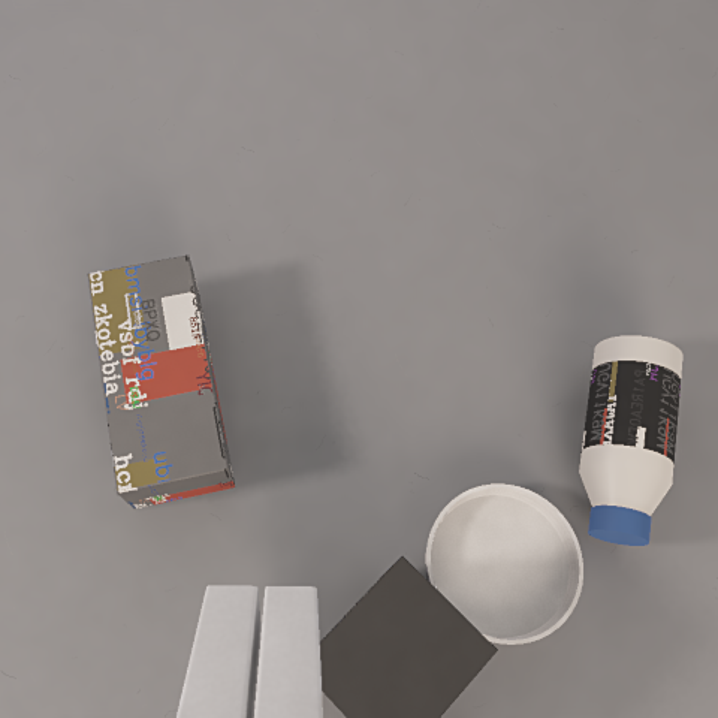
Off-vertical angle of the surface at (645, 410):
87°
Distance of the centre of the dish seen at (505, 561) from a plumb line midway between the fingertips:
12.1 cm
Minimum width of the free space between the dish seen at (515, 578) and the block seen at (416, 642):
0.6 cm
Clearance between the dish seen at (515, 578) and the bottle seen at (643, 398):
0.7 cm
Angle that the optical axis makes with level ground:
69°
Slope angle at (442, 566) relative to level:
0°
